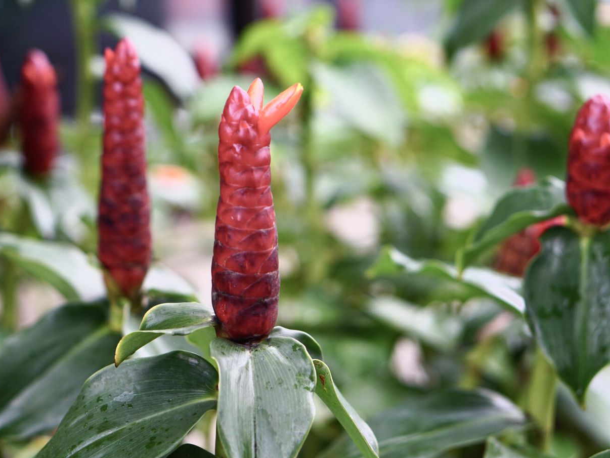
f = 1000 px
### What's the end-to-end length of the red ginger inflorescence at <248, 215>, in inches? Answer in JSON.
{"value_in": 4.2}

### Depth check: which is nearer the camera, the broad green leaf at <421, 431> or the red ginger inflorescence at <248, 215>? Answer in JSON.
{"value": "red ginger inflorescence"}

